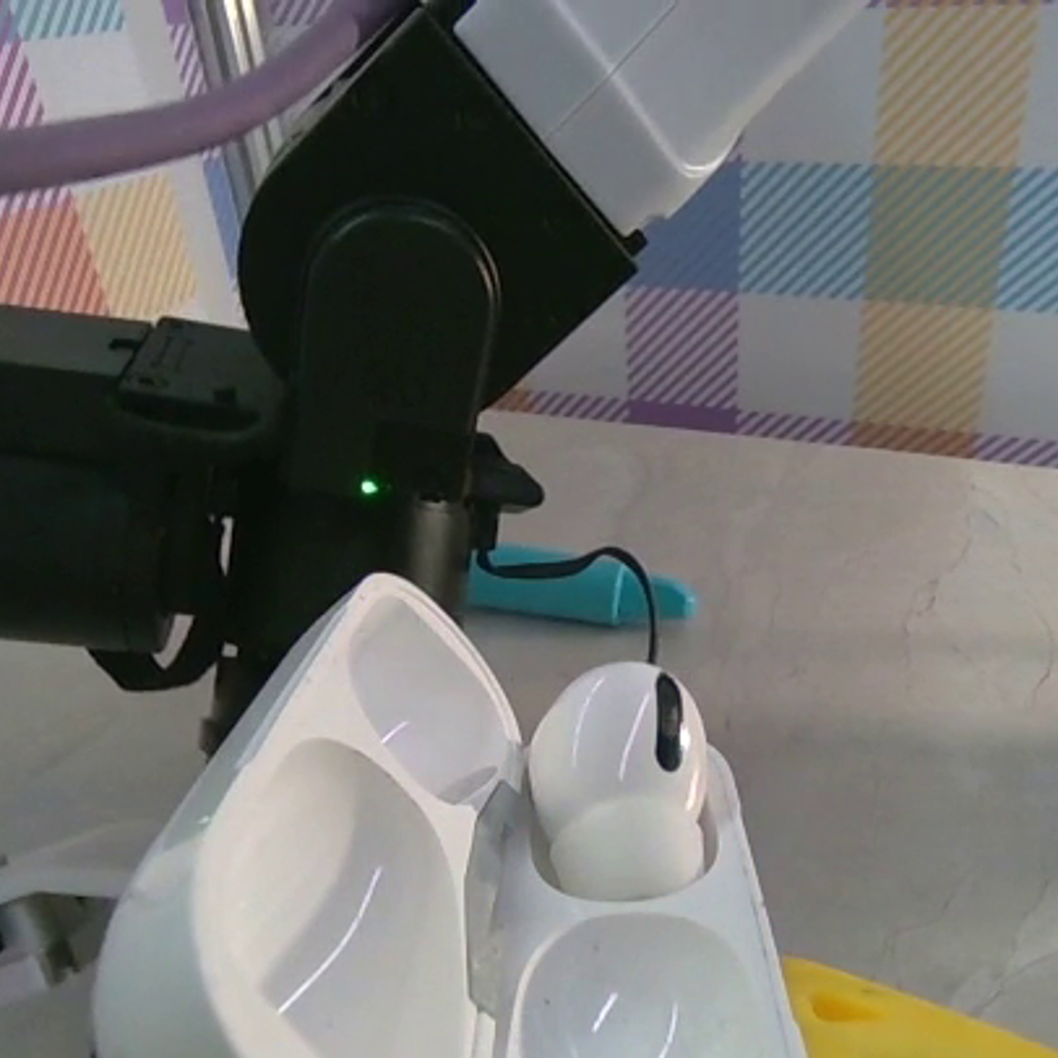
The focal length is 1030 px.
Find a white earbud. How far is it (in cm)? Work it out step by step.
Location: (618, 757)
Edges: (532, 781), (707, 781)
Apparent size = 707 - 532 = 175 px
True size ≈ 1.4 cm
Distance from the camera = focal length * true size / apparent size = 1030 * 1.4 / 175 = 8.2 cm
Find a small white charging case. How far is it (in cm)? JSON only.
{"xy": [358, 1004], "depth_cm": 6.0}
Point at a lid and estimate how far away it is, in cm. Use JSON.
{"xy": [327, 853], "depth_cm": 6.5}
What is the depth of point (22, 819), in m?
0.41
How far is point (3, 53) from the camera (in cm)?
60.3
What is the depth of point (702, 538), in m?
0.59
